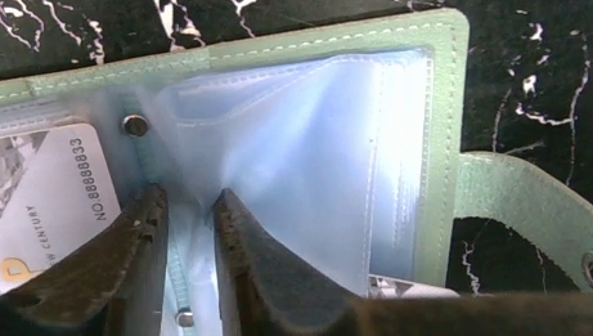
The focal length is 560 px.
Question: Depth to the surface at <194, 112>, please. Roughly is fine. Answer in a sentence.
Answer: The camera sees the surface at <194, 112> at a depth of 13cm.

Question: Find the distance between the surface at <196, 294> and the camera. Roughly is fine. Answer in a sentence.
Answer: The surface at <196, 294> sits 17cm from the camera.

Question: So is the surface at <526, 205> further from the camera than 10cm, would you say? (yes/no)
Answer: Yes.

